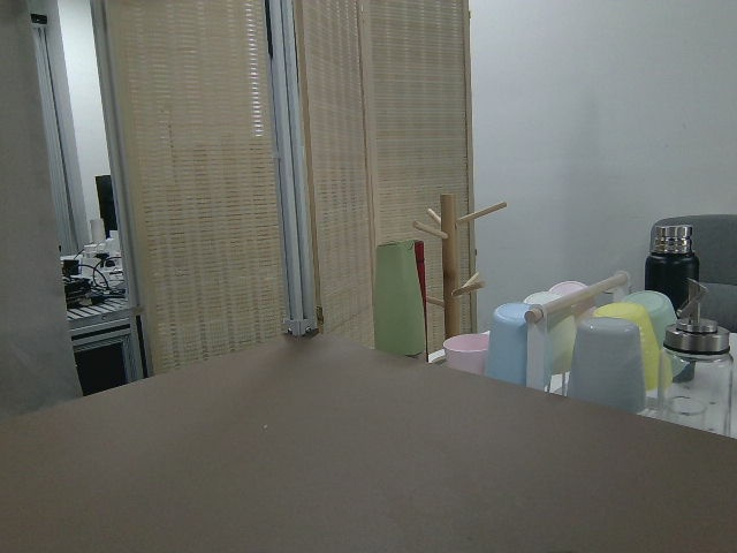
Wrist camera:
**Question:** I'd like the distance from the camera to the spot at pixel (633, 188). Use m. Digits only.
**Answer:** 2.21

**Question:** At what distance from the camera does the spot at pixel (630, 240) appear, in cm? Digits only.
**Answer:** 226

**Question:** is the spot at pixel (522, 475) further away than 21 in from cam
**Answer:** No.

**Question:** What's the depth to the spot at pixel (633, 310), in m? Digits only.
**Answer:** 0.57

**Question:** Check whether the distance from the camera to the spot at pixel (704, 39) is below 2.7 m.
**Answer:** Yes.

